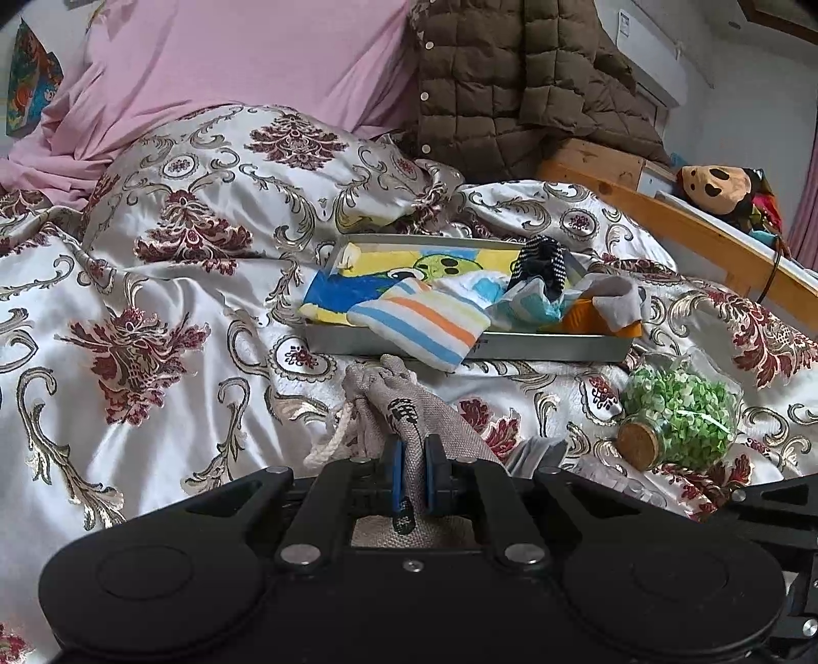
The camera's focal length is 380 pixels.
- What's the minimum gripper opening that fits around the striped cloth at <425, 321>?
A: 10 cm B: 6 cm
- A
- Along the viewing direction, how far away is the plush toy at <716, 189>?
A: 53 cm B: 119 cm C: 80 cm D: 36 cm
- A
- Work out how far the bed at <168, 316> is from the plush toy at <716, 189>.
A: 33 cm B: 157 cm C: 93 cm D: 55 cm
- C
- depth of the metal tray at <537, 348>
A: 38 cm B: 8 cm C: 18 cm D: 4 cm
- A
